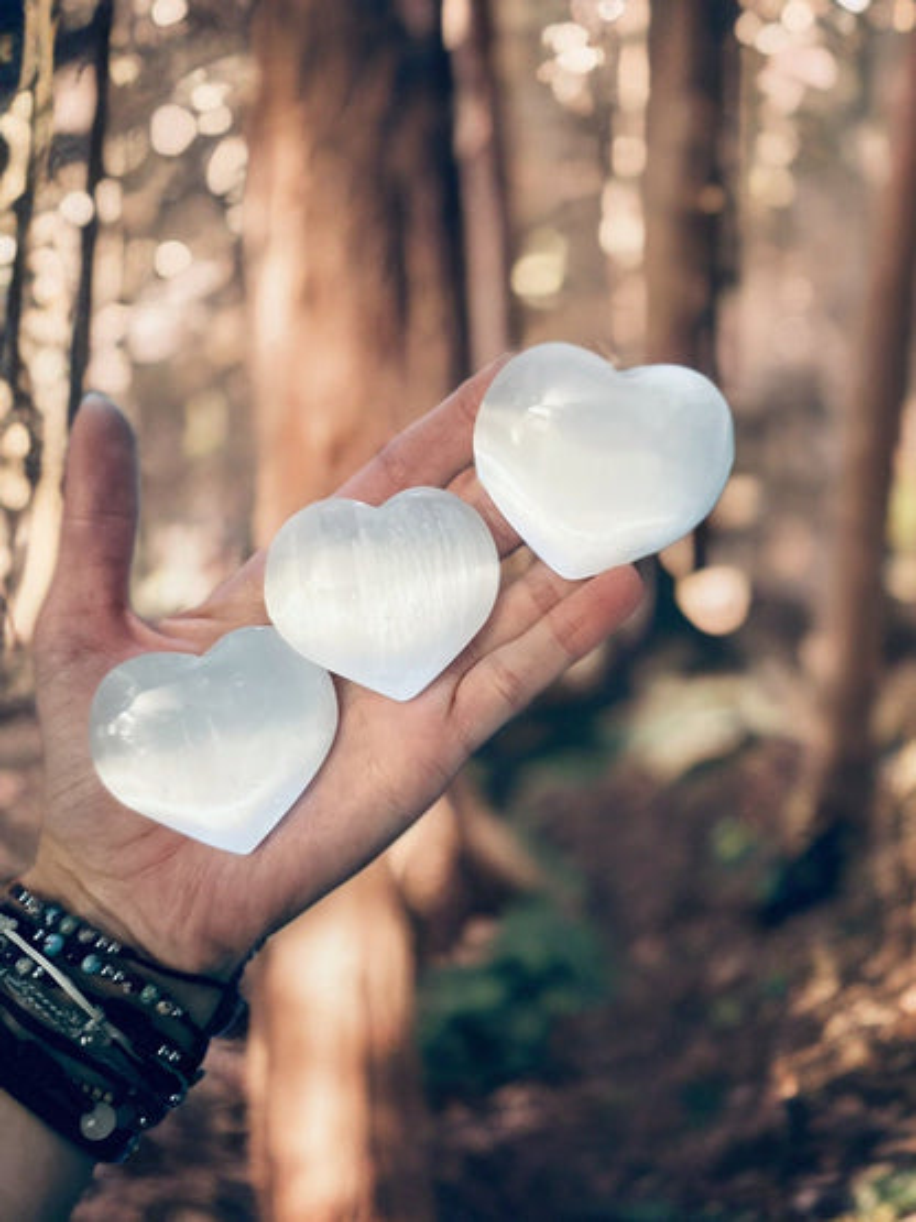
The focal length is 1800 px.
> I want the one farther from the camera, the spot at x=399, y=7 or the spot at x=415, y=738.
My answer is the spot at x=399, y=7.
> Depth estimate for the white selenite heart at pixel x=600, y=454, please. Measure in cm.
About 43.3 centimeters.
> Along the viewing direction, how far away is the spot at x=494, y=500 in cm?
I'd say 44.7 centimeters.
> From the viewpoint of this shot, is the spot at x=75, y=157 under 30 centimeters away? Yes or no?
No
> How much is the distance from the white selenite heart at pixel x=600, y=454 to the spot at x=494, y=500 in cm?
Around 3.0 centimeters.
